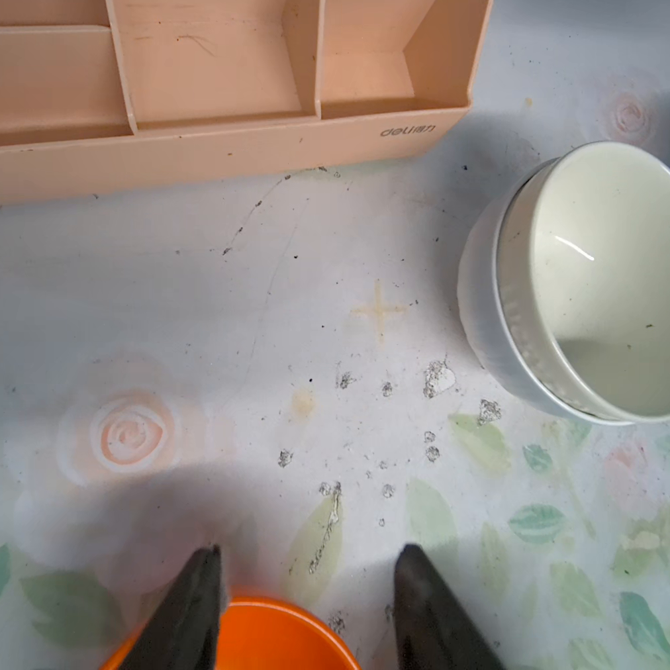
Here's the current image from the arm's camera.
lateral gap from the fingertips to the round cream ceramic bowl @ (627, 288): right by 0.164 meters
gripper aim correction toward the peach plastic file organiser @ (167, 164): left by 0.064 meters, up by 0.046 meters
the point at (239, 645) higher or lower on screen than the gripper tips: lower
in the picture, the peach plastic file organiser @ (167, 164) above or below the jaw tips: above
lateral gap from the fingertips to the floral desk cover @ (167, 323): left by 0.067 meters
